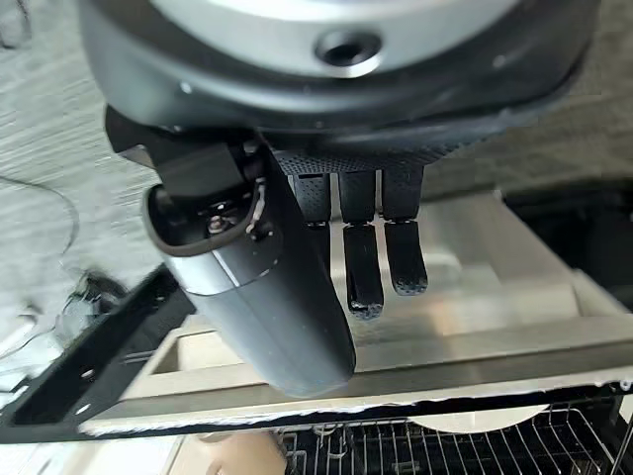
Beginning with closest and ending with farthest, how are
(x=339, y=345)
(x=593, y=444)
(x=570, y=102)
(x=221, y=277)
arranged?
(x=221, y=277)
(x=339, y=345)
(x=593, y=444)
(x=570, y=102)

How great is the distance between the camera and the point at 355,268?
0.145 m

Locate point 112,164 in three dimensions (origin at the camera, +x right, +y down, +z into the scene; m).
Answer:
(-0.525, -0.212, 0.768)

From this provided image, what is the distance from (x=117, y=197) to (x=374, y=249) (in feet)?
2.922

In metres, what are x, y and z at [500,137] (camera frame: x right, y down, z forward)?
(0.390, -0.234, 0.638)

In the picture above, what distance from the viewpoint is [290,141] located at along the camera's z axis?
2.52 inches

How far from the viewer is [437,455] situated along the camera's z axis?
41.7cm

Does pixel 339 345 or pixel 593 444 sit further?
pixel 593 444

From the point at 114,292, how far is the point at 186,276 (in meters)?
1.131

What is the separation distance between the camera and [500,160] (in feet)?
2.174

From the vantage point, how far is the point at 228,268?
0.060 meters

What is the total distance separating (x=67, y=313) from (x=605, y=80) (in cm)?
161.0

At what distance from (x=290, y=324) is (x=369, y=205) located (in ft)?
0.274

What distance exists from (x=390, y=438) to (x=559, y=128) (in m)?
0.680

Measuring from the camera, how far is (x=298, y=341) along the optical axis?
7.7cm

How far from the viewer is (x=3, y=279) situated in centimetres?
101.4

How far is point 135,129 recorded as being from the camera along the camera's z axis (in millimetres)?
56

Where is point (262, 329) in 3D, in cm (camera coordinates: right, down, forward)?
(-1.3, 1.9, 7.1)

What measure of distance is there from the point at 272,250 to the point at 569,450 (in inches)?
20.71

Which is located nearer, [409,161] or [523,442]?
[409,161]

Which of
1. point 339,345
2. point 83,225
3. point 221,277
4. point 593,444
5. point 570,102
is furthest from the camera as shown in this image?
point 83,225

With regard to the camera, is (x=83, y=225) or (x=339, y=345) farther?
(x=83, y=225)

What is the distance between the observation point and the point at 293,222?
69mm
